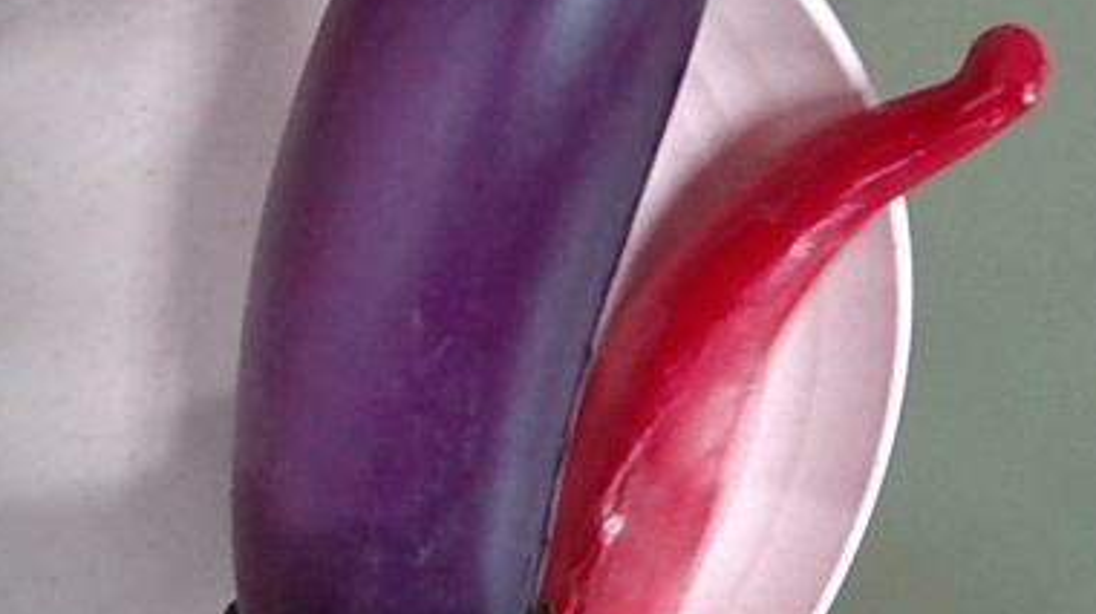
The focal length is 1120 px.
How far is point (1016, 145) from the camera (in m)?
0.228
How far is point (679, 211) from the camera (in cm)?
18.0
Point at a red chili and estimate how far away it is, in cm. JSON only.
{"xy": [693, 330], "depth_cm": 17.3}
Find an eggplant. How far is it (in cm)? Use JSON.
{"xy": [500, 50], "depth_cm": 10.0}
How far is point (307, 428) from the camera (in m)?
0.114
